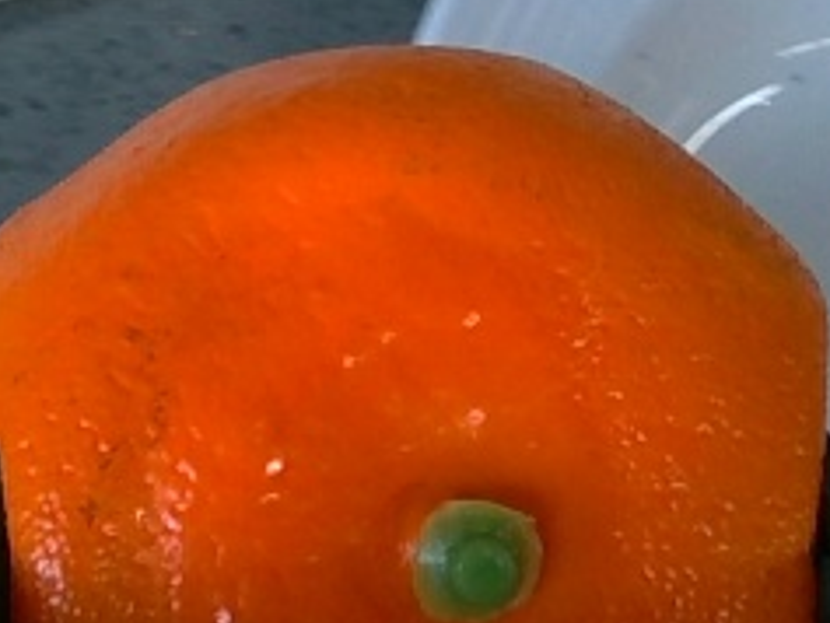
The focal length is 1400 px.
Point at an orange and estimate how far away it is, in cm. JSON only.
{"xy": [393, 383], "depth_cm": 8.2}
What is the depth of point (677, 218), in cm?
8.8
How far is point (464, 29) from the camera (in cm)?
20.9
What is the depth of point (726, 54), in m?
0.245
